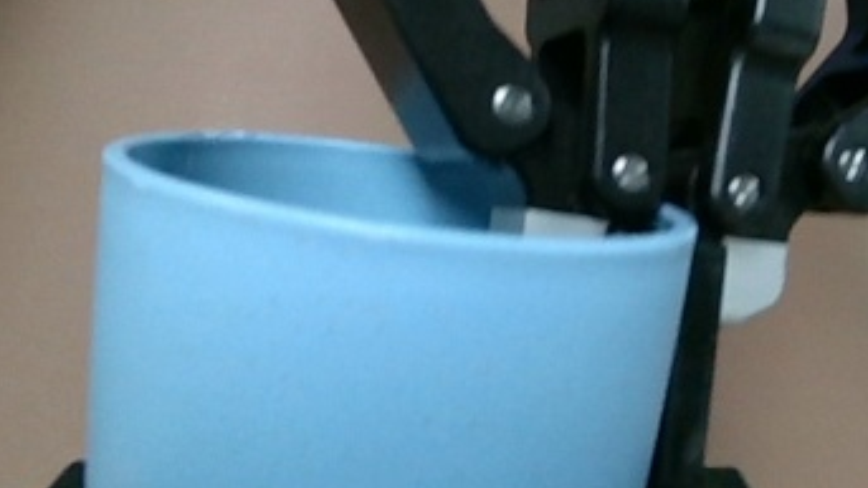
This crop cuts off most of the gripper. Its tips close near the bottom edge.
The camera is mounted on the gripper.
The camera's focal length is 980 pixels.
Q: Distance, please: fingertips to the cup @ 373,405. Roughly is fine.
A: approx. 2 in
